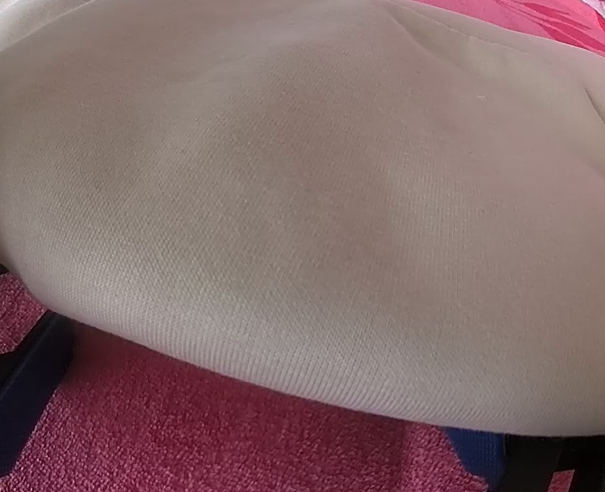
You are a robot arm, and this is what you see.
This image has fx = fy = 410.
(1) Estimate depth: the point at column 103, row 268. (in centimeters) Roughly is fine.
Solution: 7 cm
(2) Camera-to-point at column 390, row 171 range in centimeters? Roughly is fine.
Solution: 9 cm
(3) Of the point at column 436, row 275 and the point at column 121, row 437, which sits deeper in the scene?
Solution: the point at column 121, row 437
(4) What's the depth of the point at column 338, row 344 in this frame in centimeters? Roughly is fine.
Solution: 7 cm
(5) What is the distance between the camera and the point at column 119, row 250 in centimeters? Roughly is fine.
Solution: 7 cm
(6) Let me know the depth of the point at column 440, row 3. (in centimeters) Roughly is fine.
Solution: 28 cm
